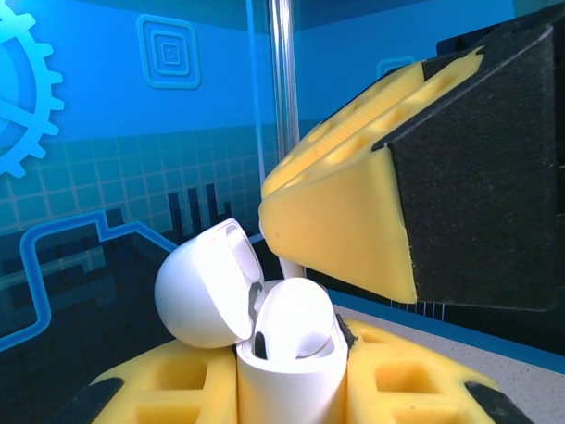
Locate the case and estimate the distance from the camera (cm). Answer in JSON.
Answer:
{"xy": [289, 387], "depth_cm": 6.5}

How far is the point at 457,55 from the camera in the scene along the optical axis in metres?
0.10

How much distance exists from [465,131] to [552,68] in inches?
0.69

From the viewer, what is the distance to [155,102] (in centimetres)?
60.9

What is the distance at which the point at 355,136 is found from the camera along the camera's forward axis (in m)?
0.09

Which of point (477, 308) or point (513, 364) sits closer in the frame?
point (513, 364)

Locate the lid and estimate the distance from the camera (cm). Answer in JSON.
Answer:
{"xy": [208, 285], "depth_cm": 7.1}

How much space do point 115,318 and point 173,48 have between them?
18.42 inches

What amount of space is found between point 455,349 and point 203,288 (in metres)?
0.68

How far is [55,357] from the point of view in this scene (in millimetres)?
529

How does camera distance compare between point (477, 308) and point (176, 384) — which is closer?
point (176, 384)

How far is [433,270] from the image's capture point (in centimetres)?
7.5

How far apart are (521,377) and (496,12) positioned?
0.57 metres

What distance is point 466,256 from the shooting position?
0.07 meters

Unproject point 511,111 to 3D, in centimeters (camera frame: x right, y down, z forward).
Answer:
(4.2, -1.8, 6.4)

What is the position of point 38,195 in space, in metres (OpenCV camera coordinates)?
(-0.335, -0.022, 0.494)

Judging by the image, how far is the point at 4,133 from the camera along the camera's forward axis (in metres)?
0.46

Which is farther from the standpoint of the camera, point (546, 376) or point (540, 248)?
point (546, 376)

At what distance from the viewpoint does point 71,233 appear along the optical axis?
1.743 ft
